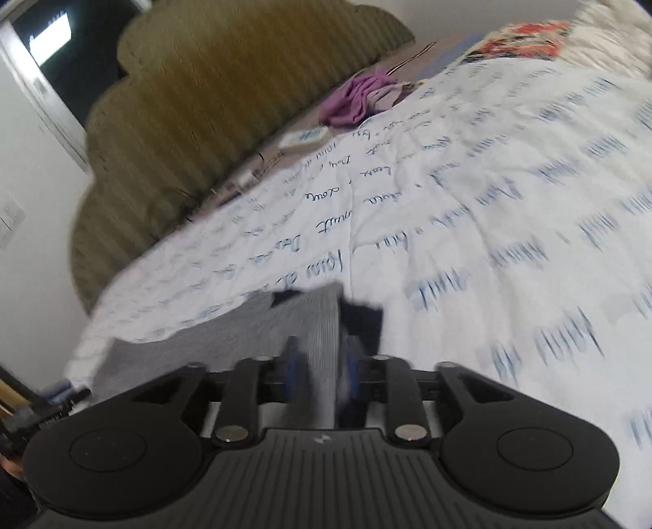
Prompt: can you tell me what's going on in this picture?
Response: a black gripper is over a bed with a white sheet printed with blue writing, with a grey cloth between its jaws and an olive headboard behind.

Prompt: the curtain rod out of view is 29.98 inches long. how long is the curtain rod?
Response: the curtain rod is 29.98 inches long.

Prompt: Tell me the distance between the camera and the purple cloth at pixel [359, 101]. Give it in inches.
Response: 25.0 in

Prompt: Check if the spot at [500, 377] is closer to camera than the olive-green headboard at pixel [212, 106]. True or false?
Response: true

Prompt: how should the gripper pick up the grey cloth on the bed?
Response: pinch a raised fold of it and lift slowly so the sheet underneath doesn't come along.

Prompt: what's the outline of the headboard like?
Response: scalloped, with rounded curves

Prompt: closer to camera: the spot at [435, 337] or the spot at pixel [468, 212]?
Response: the spot at [435, 337]

